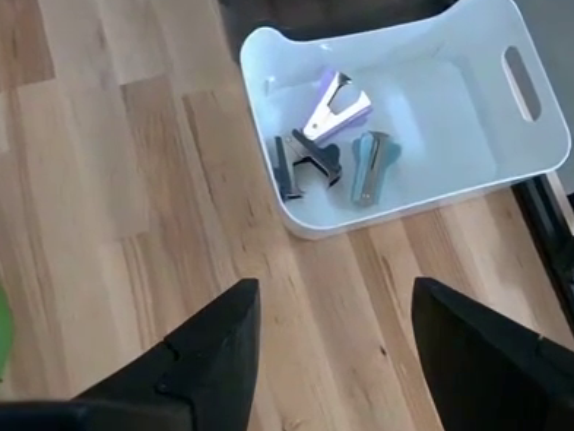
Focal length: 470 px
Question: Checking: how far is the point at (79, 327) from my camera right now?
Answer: 0.333 meters

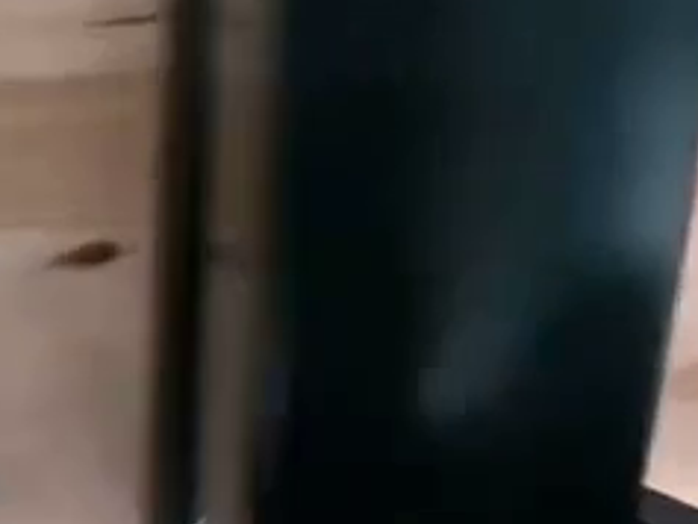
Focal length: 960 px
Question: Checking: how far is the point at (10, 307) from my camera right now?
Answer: 0.101 meters

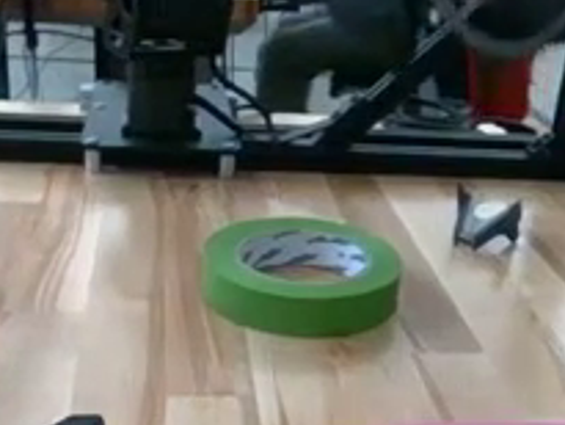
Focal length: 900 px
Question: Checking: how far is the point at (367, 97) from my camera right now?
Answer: 0.776 meters

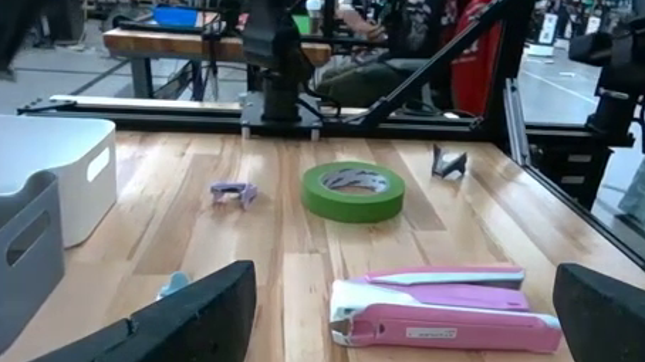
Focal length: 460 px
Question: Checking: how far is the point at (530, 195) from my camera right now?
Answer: 0.597 meters

